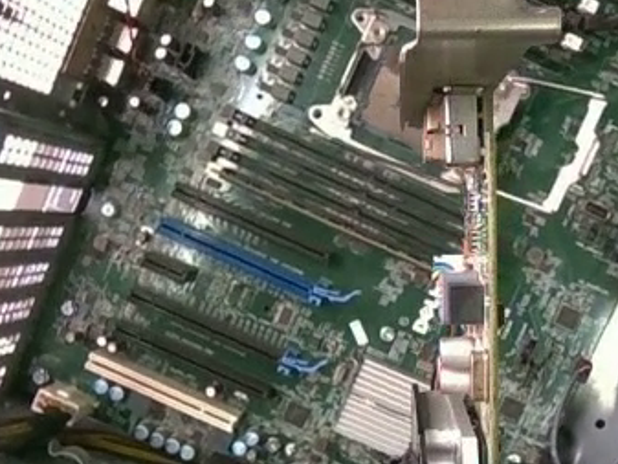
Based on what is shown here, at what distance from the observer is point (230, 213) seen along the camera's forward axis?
0.397m

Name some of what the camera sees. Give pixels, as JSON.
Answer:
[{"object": "silvery bracket", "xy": [472, 19]}]

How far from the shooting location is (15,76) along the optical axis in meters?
0.344

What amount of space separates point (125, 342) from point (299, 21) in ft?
0.644

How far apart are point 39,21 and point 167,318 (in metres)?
0.159

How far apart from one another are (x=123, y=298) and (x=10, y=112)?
12.2cm

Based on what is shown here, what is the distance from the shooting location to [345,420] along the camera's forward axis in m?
0.387

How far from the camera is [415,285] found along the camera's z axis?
1.268 feet

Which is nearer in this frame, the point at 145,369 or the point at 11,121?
the point at 11,121

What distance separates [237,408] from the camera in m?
0.400

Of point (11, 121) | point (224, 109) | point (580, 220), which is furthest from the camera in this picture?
point (224, 109)

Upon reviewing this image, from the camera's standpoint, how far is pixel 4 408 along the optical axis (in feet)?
1.318

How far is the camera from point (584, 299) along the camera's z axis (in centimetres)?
37.5

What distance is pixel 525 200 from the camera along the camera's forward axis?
0.340 meters

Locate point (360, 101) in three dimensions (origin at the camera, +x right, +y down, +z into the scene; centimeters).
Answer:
(2.8, -6.9, 38.9)

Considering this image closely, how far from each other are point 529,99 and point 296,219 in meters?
0.140

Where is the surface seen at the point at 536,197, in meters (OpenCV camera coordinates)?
(0.122, -0.019, 0.377)

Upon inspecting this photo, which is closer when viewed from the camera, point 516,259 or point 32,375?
point 516,259
